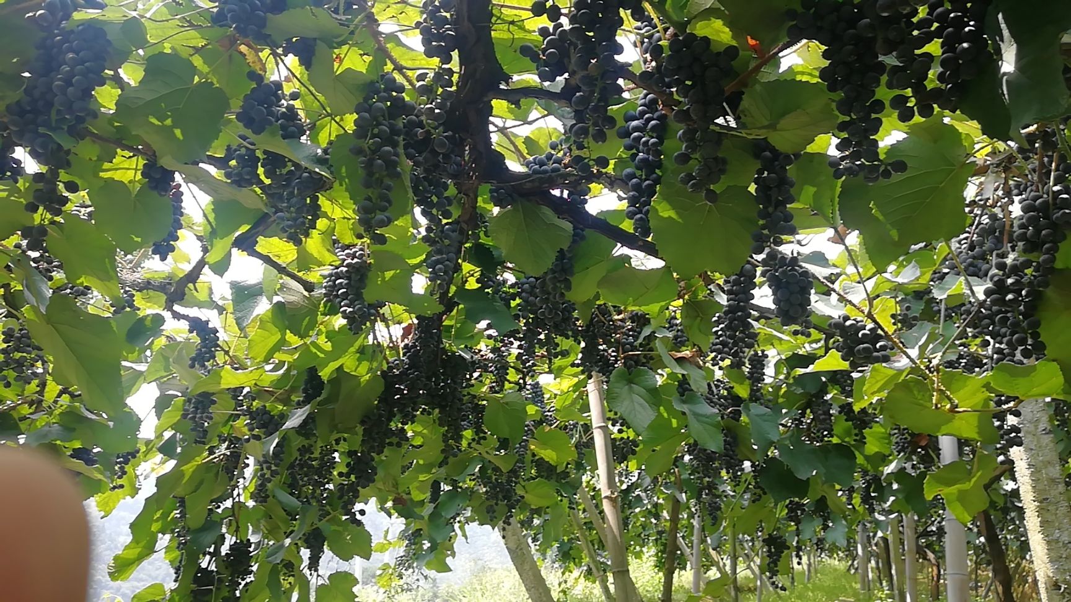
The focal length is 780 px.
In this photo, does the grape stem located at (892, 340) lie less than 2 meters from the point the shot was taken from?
yes
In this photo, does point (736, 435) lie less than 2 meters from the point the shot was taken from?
yes
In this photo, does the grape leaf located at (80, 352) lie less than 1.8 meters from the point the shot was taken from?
yes
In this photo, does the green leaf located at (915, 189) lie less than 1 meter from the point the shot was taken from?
yes
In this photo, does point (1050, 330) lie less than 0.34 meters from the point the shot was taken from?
no
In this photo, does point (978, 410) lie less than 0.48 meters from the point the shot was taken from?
no
